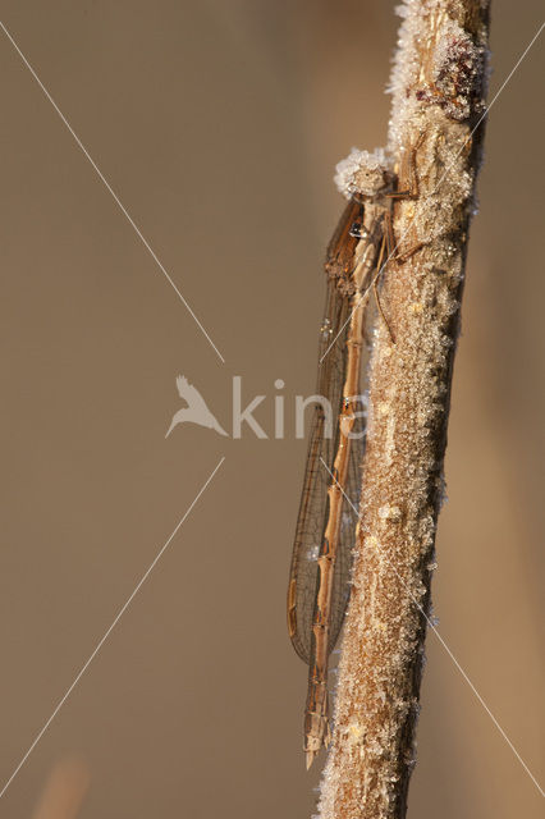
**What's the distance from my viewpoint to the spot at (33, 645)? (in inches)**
3.8

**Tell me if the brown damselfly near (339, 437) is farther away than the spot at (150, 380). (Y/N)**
N

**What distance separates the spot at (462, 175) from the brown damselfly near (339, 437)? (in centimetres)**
1.7

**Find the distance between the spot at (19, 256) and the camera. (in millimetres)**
94

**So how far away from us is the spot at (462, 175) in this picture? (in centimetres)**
5.9

